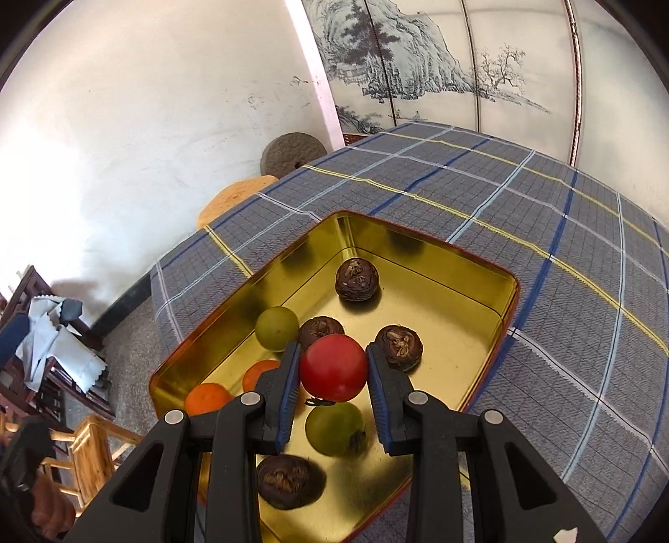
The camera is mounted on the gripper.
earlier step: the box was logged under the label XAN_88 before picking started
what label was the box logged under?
it was logged under XAN_88.
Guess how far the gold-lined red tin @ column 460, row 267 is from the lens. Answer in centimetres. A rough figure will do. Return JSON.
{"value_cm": 18}
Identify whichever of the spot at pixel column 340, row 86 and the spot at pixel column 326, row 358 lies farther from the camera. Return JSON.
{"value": "spot at pixel column 340, row 86"}
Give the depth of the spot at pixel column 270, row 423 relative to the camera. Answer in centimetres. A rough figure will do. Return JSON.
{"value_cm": 7}
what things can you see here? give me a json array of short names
["small round fruits", "dark wrinkled round things", "gold-lined box", "checked tablecloth", "gripper", "painted folding screen", "wooden chair", "wooden stool", "round stone"]
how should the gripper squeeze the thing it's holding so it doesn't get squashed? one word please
gently
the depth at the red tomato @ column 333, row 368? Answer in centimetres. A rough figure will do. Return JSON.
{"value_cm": 10}
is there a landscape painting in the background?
yep, there is
